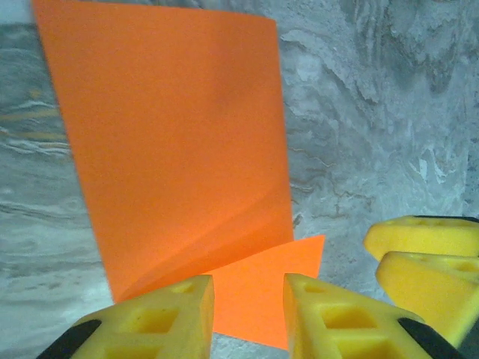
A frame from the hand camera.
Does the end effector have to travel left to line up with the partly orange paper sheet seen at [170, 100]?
Yes.
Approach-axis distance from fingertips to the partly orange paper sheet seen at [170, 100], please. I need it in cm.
About 4.4 centimeters.
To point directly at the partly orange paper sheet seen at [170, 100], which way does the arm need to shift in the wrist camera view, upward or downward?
Up.
